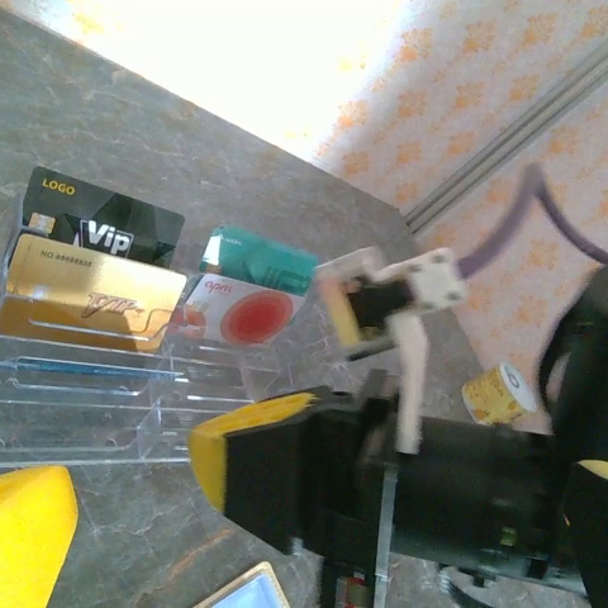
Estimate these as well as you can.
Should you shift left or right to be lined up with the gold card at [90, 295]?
Hmm, left.
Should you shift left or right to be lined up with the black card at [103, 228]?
Hmm, left.
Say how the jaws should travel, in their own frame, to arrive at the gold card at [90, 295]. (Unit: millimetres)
The TCP reaches the gold card at [90, 295] after a tool-frame translation of 122 millimetres left, 39 millimetres down and 171 millimetres forward.
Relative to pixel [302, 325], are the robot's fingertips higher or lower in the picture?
The robot's fingertips are lower in the picture.
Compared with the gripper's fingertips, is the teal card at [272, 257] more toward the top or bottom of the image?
The teal card at [272, 257] is nearer the top of the image than the gripper's fingertips.
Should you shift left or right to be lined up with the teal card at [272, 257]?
Hmm, left.
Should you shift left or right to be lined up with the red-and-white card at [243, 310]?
Hmm, left.
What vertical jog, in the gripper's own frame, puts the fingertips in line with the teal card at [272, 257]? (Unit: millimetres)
In the tool frame, the vertical correction needed to align with the teal card at [272, 257] is 47 millimetres down.
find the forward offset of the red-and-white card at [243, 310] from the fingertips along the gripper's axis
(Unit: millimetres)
Around 234 millimetres forward.
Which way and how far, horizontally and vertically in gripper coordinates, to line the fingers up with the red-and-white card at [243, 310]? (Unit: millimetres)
It's 50 millimetres left and 79 millimetres down in the gripper's frame.
